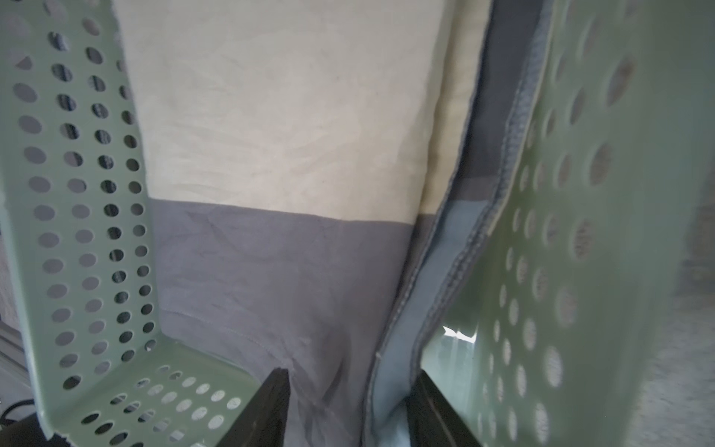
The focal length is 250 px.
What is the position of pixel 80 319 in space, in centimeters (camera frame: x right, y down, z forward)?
(-16.8, 5.2, 15.6)

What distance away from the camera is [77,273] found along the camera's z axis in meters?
0.152

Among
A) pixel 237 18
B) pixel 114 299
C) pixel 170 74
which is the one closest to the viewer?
pixel 237 18

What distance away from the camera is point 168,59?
0.134m

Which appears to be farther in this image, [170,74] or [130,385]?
[130,385]

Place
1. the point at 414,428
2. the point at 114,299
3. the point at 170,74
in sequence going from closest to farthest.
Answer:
the point at 414,428 → the point at 170,74 → the point at 114,299

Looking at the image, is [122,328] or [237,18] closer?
[237,18]

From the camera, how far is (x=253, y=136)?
123 millimetres

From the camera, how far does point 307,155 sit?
4.46 inches

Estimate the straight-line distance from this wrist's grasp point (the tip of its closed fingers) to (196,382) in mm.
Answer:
140

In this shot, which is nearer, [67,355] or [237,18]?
[237,18]

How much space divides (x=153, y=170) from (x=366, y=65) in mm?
151

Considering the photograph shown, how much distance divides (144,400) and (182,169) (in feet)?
0.464

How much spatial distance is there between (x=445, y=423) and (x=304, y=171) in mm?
99

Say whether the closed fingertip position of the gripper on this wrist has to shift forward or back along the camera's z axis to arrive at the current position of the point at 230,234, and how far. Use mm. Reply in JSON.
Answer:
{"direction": "forward", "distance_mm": 52}

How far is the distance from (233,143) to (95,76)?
9.2 cm

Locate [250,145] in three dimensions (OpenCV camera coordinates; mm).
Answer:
(-50, -40, 126)

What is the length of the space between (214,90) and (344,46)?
7.2 cm

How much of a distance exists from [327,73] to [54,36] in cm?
14.5

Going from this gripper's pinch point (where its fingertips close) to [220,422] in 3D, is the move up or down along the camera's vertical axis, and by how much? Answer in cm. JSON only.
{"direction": "down", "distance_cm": 5.9}

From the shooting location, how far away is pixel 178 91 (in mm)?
138

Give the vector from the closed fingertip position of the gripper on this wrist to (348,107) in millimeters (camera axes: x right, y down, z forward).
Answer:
(-1, -98, 8)

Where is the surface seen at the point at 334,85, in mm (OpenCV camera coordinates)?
(-6, -56, 103)

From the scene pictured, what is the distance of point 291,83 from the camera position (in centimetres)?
11.0

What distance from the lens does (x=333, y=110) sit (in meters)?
0.105

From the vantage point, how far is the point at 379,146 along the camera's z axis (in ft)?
0.329

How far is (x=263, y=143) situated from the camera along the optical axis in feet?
0.400
